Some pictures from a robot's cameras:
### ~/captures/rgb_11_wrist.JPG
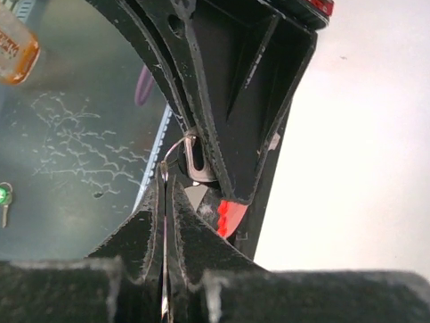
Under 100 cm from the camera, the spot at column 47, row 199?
yes
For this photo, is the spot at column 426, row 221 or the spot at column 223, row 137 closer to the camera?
spot at column 223, row 137
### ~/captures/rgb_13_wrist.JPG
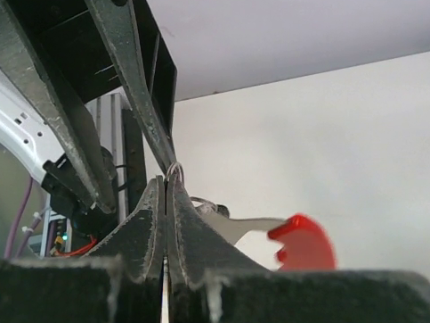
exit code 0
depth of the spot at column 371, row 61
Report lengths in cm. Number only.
84.4
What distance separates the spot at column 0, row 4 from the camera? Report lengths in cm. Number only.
14.0
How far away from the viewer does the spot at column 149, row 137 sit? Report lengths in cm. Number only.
15.8
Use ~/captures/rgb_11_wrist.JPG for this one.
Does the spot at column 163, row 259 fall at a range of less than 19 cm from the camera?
yes
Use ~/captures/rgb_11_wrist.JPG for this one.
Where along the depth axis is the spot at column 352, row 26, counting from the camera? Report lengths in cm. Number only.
50.8
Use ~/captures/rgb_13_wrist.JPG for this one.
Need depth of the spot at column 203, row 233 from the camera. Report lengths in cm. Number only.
9.3
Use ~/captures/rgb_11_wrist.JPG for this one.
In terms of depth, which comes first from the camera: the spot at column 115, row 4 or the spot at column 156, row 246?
spot at column 156, row 246
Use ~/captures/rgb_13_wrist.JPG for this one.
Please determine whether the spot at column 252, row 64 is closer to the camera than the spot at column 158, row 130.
no
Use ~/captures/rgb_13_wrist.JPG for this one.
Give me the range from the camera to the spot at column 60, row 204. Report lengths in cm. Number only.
45.3
